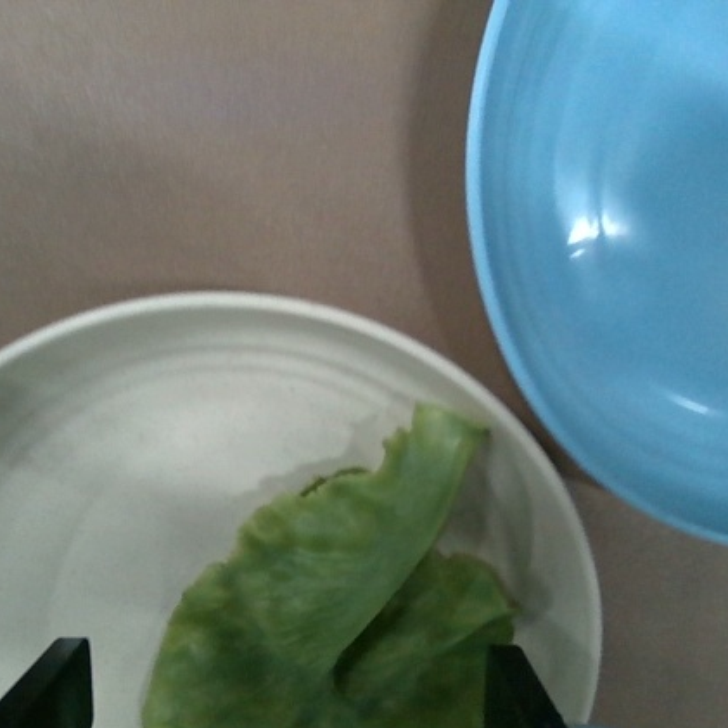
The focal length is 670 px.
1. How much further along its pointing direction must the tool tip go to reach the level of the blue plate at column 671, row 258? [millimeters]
About 17 mm
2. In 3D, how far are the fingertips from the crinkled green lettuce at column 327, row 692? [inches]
About 0.9 in
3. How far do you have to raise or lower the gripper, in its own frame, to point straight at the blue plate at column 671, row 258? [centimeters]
10.4 cm up
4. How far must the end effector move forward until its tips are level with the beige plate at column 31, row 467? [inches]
About 0.6 in
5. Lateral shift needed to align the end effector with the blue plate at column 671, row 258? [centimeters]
9.8 cm right
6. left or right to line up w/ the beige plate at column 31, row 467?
Left
